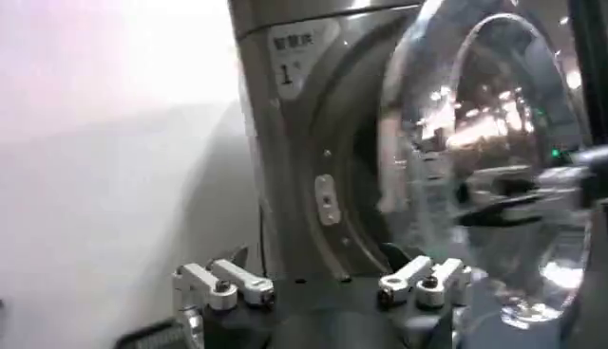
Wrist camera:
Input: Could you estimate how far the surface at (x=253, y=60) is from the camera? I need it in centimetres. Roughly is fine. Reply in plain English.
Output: Depth: 69 cm.
